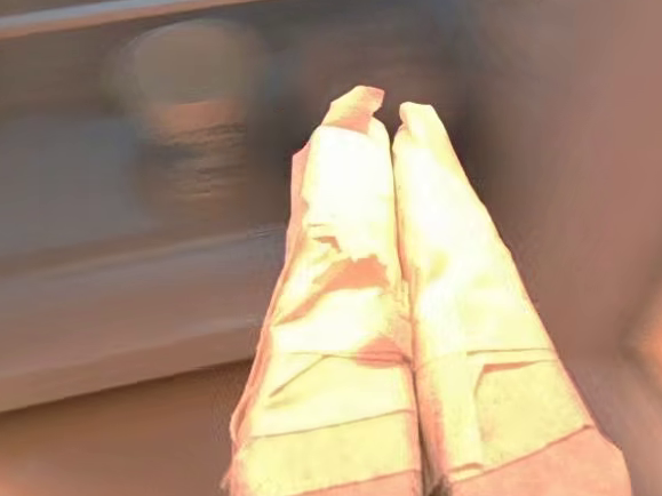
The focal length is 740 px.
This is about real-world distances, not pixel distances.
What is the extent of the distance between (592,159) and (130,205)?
0.271m

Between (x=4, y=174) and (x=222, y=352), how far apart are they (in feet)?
0.601

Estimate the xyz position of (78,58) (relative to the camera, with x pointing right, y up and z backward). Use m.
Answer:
(-0.161, 0.120, -0.459)

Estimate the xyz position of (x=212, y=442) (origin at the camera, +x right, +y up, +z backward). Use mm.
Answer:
(-67, -108, -419)

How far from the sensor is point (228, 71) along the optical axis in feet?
1.272

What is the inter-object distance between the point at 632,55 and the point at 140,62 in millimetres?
252

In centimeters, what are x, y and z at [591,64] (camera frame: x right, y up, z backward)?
(10.3, 7.3, -28.9)

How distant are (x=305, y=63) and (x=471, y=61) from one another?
0.084 metres

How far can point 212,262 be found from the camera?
16.86 inches

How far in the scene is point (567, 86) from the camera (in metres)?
0.310

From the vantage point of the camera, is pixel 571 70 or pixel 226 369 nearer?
pixel 571 70

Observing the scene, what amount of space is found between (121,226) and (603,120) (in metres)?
0.279

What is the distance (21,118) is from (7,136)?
0.053ft

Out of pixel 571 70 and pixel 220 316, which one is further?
pixel 220 316

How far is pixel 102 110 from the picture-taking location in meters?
0.487

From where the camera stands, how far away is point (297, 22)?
0.374 meters

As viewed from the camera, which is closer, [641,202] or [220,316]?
[641,202]

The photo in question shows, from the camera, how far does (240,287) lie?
420 millimetres

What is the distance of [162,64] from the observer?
39.2 centimetres

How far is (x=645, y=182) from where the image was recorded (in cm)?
29.5

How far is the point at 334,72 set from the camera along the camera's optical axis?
1.181ft
